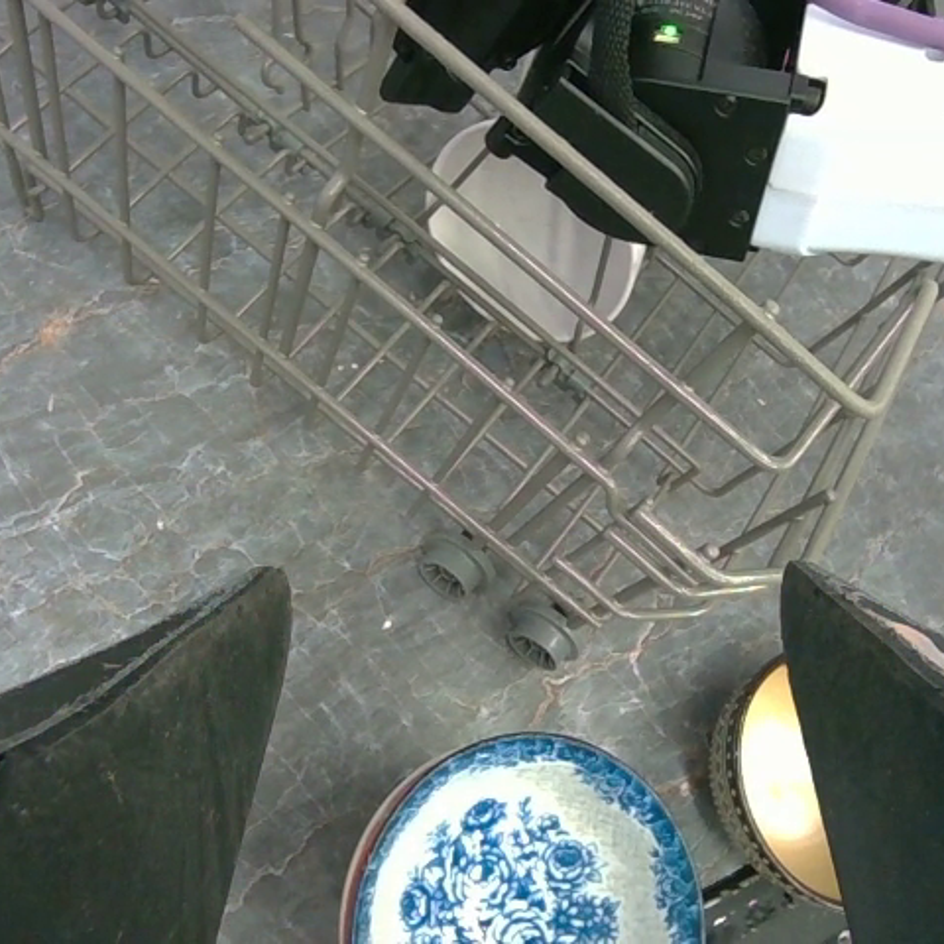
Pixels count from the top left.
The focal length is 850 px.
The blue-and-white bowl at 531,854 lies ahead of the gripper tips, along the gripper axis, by 1 centimetre.
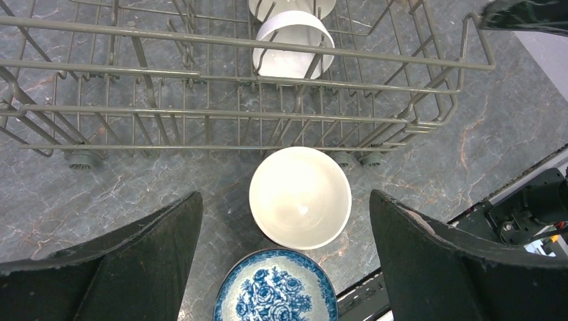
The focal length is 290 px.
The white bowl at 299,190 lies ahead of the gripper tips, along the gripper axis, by 12 centimetres.
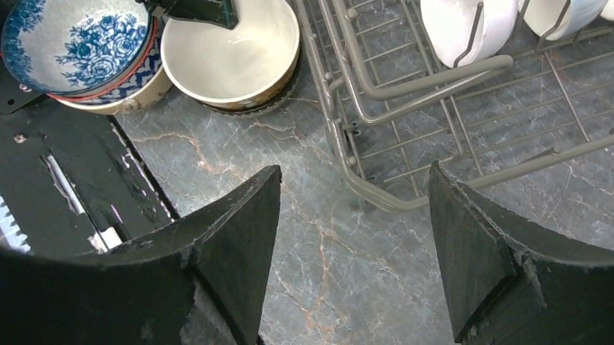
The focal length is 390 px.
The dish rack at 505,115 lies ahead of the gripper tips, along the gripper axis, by 18 centimetres.
